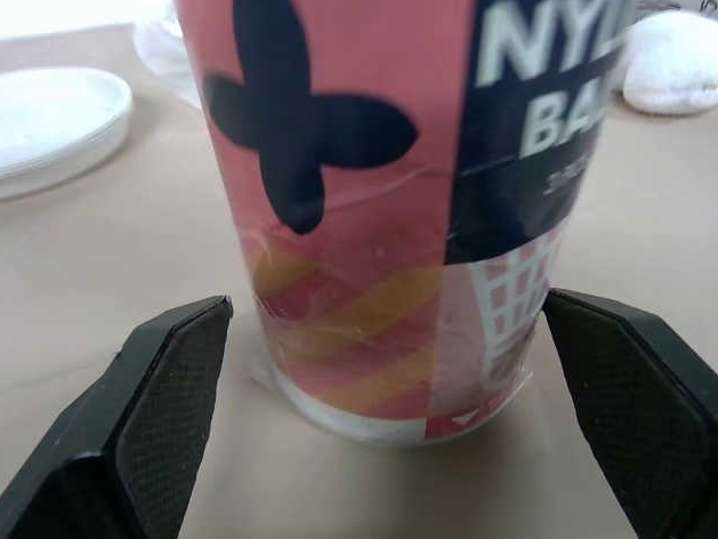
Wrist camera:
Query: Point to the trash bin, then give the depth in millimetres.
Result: I don't see the trash bin anywhere in the frame.
Query: Can you see a tube? Return a boolean.
Result: true
Query: Distance, point x=245, y=206 to point x=102, y=460? Tell me briefly.
Result: ~38 millimetres
Query: How far away from the viewer does point x=320, y=500 sit? Answer in a sentence.
Result: I'd estimate 86 millimetres.
